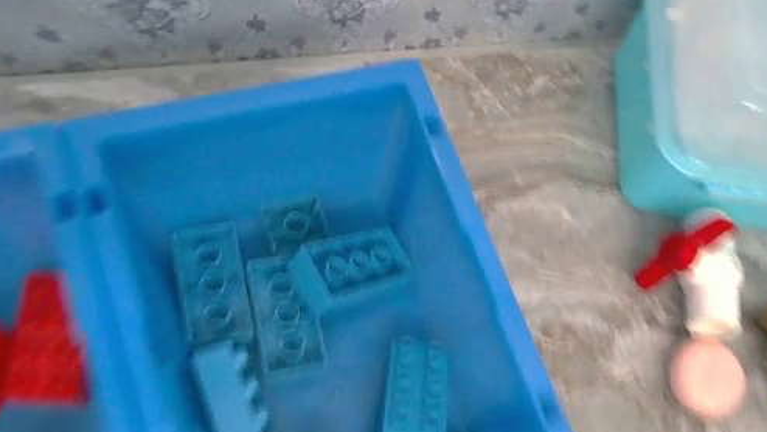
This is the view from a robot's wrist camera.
the pink disc near (708, 379) width (real) (centimetres): 5
far object the bright blue tray near (483, 322) vs the red-handled white valve near (705, 278): red-handled white valve
viewer distance to the marbled worktop near (584, 229) (centimetres): 41
